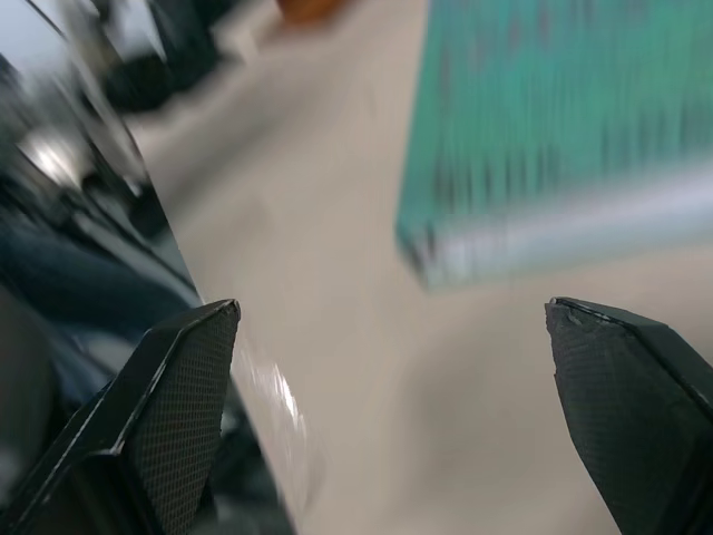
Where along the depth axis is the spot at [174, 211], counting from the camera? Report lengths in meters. 0.422 meters
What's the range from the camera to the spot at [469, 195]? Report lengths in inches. 6.3 inches
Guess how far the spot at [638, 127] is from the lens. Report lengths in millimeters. 139 millimeters
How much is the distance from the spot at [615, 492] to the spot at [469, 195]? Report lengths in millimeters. 110 millimeters
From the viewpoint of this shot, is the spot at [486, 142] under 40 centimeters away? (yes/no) Yes
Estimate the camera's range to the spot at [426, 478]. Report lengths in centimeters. 12.4 centimeters
